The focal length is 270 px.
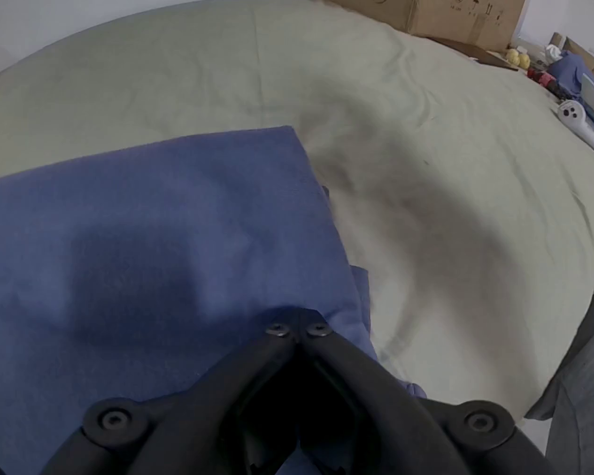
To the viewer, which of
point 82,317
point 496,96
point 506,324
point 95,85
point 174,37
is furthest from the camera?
point 174,37

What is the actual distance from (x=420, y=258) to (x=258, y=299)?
0.102m

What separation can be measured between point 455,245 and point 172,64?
392 mm

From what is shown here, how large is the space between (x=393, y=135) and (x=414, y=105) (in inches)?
3.22

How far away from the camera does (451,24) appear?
18.92 inches

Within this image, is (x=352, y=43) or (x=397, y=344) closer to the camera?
(x=397, y=344)

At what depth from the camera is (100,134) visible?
0.200 metres

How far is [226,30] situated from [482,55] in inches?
26.33

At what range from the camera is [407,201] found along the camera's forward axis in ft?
0.593

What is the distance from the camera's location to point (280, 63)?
11.55 inches

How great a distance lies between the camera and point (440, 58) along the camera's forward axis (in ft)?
1.280

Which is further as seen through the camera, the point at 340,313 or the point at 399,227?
the point at 399,227

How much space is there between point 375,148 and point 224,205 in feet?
0.458

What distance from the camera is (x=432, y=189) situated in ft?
0.620

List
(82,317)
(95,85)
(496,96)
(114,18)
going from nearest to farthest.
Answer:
1. (82,317)
2. (95,85)
3. (496,96)
4. (114,18)

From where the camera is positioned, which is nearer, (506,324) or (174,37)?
(506,324)

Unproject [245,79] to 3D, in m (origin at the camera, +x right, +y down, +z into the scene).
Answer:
(-0.060, -0.178, 0.263)

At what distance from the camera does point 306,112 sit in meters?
0.231

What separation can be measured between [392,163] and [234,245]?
0.473 ft

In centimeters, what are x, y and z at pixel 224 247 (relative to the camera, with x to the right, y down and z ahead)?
(-3.6, 0.5, 13.1)

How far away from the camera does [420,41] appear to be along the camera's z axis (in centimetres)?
45.1

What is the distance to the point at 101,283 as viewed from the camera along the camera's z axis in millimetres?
115

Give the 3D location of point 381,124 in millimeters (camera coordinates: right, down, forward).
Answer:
(81, -106, 230)
